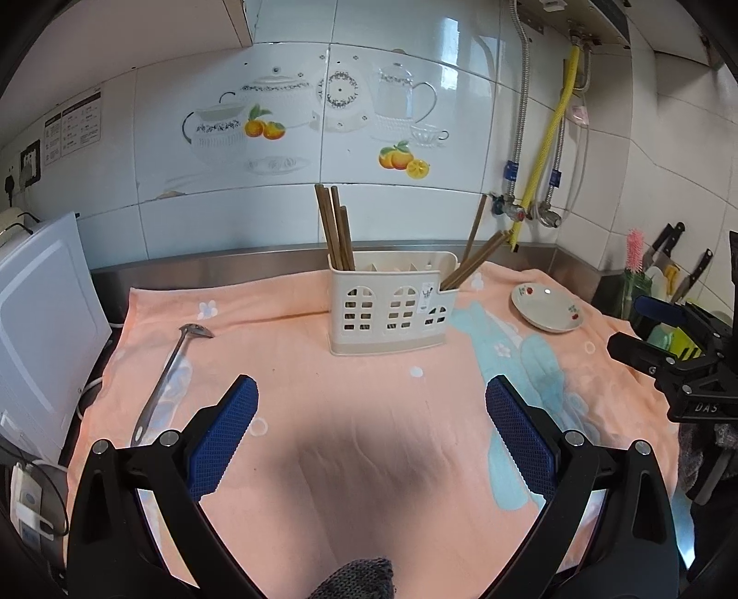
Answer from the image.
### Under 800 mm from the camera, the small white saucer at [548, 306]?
Yep.

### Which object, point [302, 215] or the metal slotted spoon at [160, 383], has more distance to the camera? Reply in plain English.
The farther one is point [302, 215].

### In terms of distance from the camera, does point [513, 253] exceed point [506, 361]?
Yep.

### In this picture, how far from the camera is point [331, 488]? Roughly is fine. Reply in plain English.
Roughly 246 mm.

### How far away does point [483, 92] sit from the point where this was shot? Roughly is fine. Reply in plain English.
Roughly 418 mm.

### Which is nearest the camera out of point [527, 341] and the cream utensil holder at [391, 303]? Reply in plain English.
The cream utensil holder at [391, 303] is closest.

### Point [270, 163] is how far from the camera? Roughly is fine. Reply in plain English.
It's about 400 mm away.

